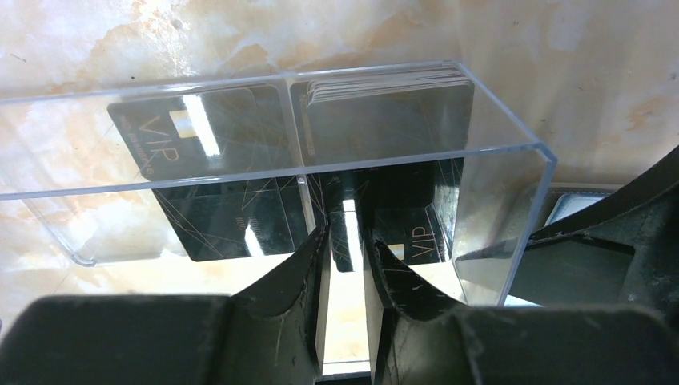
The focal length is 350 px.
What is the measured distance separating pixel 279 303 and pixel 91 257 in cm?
16.5

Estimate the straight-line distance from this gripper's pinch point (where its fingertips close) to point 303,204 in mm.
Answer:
23

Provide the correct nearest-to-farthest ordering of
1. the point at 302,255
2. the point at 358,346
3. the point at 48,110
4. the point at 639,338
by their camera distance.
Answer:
1. the point at 639,338
2. the point at 302,255
3. the point at 48,110
4. the point at 358,346

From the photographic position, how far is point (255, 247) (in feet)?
0.56

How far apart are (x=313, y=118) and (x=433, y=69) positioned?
0.05 m

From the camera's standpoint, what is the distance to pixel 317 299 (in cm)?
9.5

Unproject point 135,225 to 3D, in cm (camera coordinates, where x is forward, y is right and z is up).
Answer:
(16.9, -10.3, -1.6)

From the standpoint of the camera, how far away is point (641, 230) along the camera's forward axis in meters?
0.10

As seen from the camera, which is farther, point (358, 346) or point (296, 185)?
point (358, 346)

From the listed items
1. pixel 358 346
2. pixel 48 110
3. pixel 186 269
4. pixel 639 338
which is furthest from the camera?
pixel 358 346

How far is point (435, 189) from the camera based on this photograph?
0.489 feet

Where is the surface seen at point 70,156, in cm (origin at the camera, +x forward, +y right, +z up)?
(14.3, -11.5, 1.5)

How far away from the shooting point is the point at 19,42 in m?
0.12

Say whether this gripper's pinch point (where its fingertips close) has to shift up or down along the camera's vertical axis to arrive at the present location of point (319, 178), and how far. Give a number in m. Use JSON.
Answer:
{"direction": "up", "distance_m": 0.025}

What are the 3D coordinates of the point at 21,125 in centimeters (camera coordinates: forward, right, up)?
(13.4, -12.7, 2.6)

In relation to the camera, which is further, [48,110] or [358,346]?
[358,346]

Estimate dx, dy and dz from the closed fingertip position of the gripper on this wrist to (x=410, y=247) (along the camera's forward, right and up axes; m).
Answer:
(0.016, 0.031, -0.007)

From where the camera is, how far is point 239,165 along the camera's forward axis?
0.427 feet

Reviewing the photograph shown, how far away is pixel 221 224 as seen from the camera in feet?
0.53

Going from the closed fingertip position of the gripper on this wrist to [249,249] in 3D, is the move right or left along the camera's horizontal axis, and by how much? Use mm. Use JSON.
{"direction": "left", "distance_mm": 48}

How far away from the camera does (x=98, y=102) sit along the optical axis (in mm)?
129

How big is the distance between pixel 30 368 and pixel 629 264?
147 mm

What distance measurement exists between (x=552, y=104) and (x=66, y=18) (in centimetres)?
17.7

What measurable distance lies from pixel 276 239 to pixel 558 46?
0.460 ft

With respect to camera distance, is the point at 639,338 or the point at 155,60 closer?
the point at 639,338

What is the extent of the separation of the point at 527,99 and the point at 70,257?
234 millimetres

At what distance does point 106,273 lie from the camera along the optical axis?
19.0 centimetres
